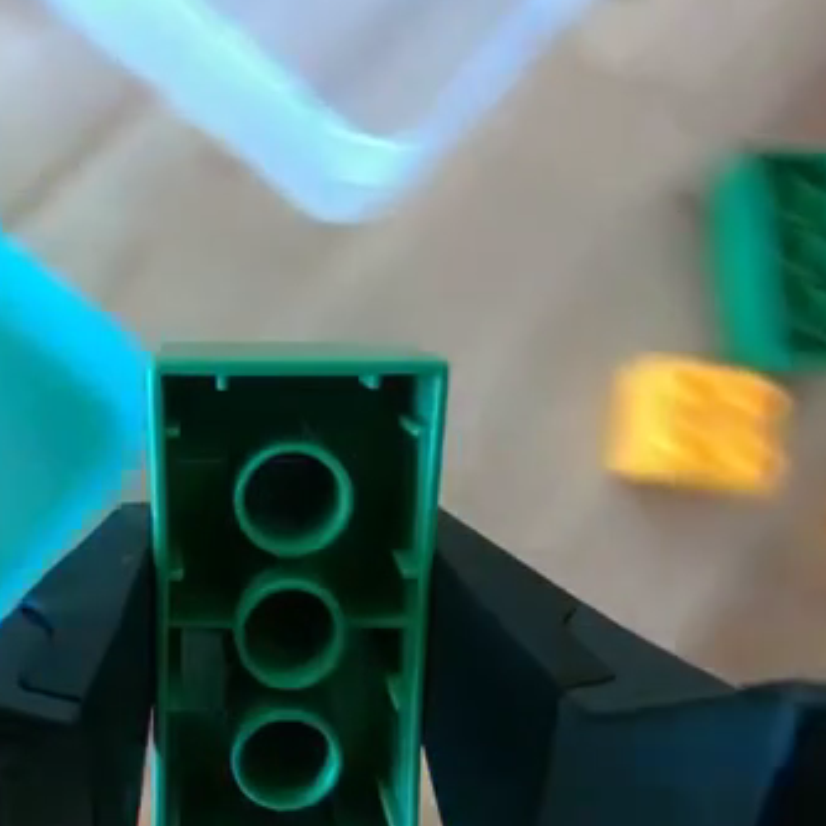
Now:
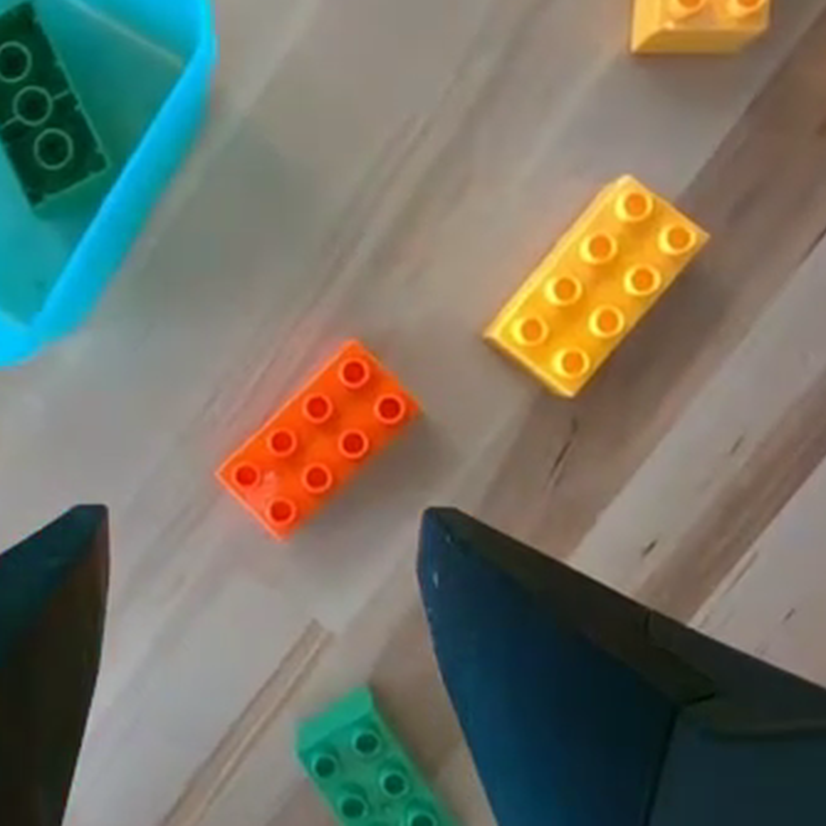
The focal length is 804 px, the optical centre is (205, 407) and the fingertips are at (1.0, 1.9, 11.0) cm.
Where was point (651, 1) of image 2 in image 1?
[641, 436]
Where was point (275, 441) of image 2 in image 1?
out of view
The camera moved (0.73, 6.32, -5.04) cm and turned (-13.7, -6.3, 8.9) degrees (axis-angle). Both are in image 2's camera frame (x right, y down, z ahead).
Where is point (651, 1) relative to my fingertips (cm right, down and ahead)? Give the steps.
In image 1: (641, 436)
Lens distortion: small
With the camera's turn undone = (641, 436) rotated by (13.7, 6.3, -8.9) degrees = (763, 154)
Parallax in y = 154 - 1 = 153 px
Pixels from centre = 154 - 407 = -253 px
Depth = (focal length * move down - pixels from centre * move ahead) / parallax = (804 * 6.32 - (-253) * (-5.04)) / 153 = (5081.28 - 1275.12) / 153 = 3806.16 / 153 = 24.9 cm
Right of the camera ~ 14.1 cm
Down from the camera ~ -12.8 cm
From the fingertips = (right, down, depth) - fingertips = (14.1, -12.8, 24.9) - (1.0, 1.9, 11.0) = (13.1, -14.7, 13.9) cm
Between the fingers? no
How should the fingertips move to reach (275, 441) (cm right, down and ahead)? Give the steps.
In image 1: out of view, so can't triangulate
Depth ~ 26.3 cm
Right of the camera = (x - centre x) * depth / focal length = (275 - 205) * 26.3 / 804 = 2.3 cm
Down from the camera = (y - centre y) * depth / focal length = (441 - 407) * 26.3 / 804 = 1.1 cm
From the fingertips = (right, down, depth) - fingertips = (2.3, 1.1, 26.3) - (1.0, 1.9, 11.0) = (1.3, -0.8, 15.3) cm
Between the fingers? no
